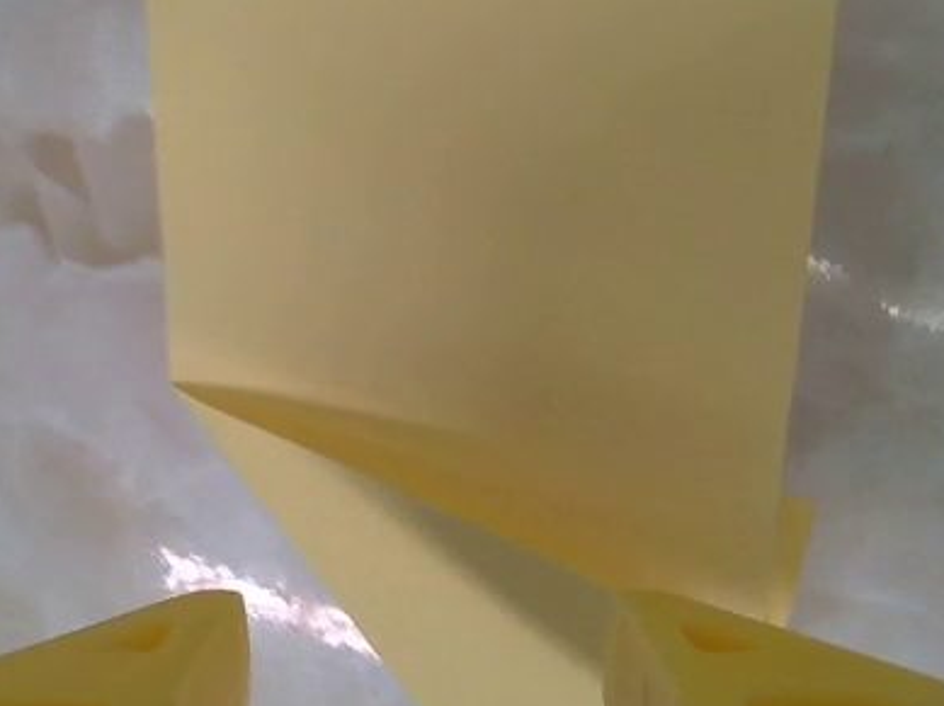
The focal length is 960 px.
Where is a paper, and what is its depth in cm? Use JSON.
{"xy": [496, 95], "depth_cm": 14.0}
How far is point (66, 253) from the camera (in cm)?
15.7
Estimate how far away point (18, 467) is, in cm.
16.3
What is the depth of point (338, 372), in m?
0.148
